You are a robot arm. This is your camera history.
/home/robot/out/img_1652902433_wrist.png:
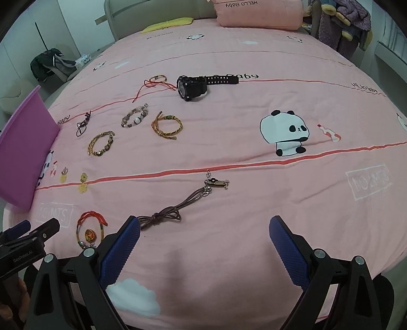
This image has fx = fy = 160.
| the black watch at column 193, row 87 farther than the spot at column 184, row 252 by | 5.4 in |
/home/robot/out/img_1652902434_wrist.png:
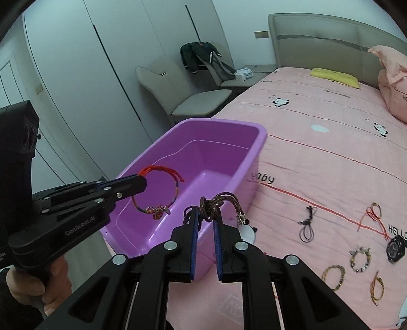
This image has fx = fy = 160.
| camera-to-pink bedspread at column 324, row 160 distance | 16.7 in |
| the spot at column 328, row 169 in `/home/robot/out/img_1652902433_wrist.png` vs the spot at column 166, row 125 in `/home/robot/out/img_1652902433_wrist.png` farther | the spot at column 166, row 125 in `/home/robot/out/img_1652902433_wrist.png` |
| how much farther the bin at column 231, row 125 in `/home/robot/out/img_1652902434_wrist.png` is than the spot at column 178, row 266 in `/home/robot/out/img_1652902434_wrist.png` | 12.4 in |
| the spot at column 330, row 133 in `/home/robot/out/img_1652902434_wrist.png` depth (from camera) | 19.8 in |
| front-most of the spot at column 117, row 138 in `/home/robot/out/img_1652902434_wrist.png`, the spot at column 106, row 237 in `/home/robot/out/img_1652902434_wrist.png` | the spot at column 106, row 237 in `/home/robot/out/img_1652902434_wrist.png` |
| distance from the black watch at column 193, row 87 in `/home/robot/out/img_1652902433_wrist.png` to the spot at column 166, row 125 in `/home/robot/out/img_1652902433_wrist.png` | 3.9 in |
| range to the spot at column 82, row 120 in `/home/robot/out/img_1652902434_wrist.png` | 36.3 in |
